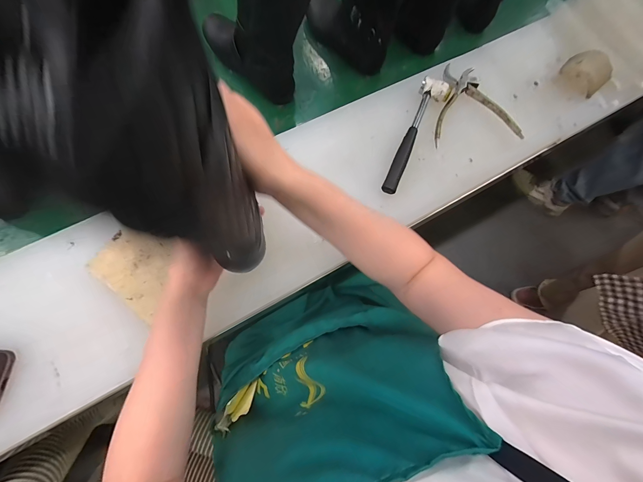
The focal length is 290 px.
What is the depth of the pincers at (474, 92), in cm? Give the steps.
Opposite edges: (434, 135), (523, 135)
Physical span ≈ 16.3 cm
Span in pixels = 523 - 434 = 89 px
Distance from the camera = focal length × physical span / span in pixels = 290 × 16.3 / 89 = 53.1 cm
